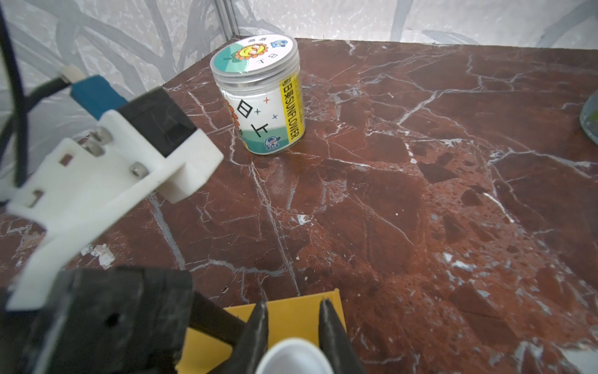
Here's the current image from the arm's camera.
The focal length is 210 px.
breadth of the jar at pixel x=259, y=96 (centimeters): 7.2
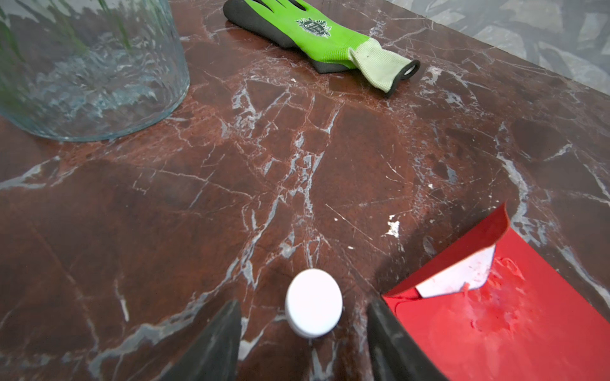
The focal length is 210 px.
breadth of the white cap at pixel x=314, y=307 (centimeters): 2.5
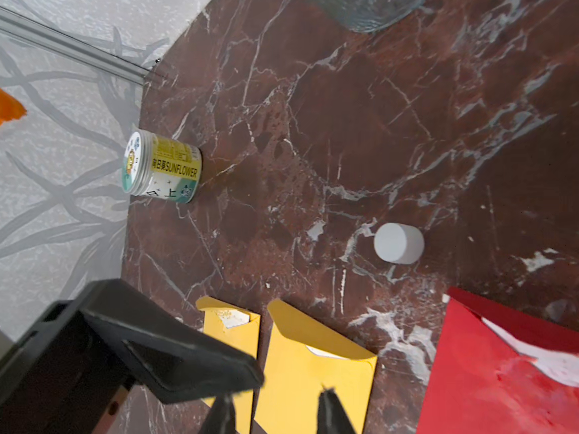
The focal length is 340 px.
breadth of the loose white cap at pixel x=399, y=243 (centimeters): 3.1
